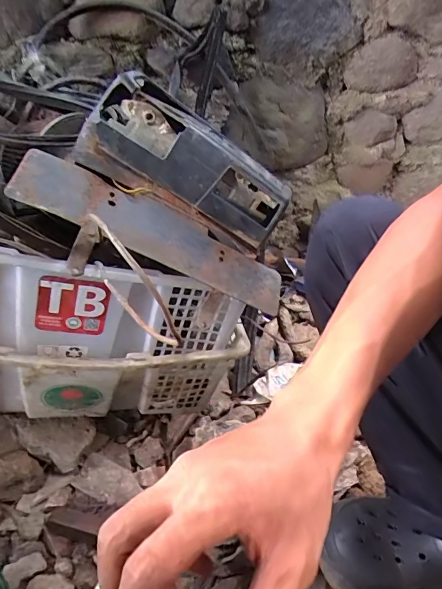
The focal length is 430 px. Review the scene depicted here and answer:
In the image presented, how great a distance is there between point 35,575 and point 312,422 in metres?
0.48

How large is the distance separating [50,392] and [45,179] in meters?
0.28

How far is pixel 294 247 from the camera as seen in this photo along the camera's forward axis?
1.03 metres

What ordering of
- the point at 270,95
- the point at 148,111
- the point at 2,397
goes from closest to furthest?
1. the point at 148,111
2. the point at 2,397
3. the point at 270,95

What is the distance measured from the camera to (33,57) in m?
0.62

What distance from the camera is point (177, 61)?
0.79 meters

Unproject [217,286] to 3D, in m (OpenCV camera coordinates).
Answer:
(-0.004, -0.010, 0.529)

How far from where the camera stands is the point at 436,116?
0.93m

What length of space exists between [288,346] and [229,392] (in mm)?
153

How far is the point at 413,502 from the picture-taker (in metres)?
0.50

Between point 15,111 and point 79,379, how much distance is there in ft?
1.35

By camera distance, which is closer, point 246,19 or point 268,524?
point 268,524

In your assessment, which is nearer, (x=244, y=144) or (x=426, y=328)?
(x=426, y=328)

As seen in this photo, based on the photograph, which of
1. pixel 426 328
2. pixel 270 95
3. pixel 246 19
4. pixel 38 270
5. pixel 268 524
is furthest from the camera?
pixel 270 95

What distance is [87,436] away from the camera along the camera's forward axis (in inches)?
24.90

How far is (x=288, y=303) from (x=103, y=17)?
599 mm

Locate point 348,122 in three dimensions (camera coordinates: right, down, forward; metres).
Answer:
(0.273, -0.366, 0.927)

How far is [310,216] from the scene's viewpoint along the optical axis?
1020 mm

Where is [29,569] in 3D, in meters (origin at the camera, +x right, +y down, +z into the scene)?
(-0.232, 0.334, 0.527)

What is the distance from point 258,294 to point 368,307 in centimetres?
25.6

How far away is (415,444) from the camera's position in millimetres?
507

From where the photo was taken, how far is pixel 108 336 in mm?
552

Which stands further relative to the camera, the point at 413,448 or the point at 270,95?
the point at 270,95
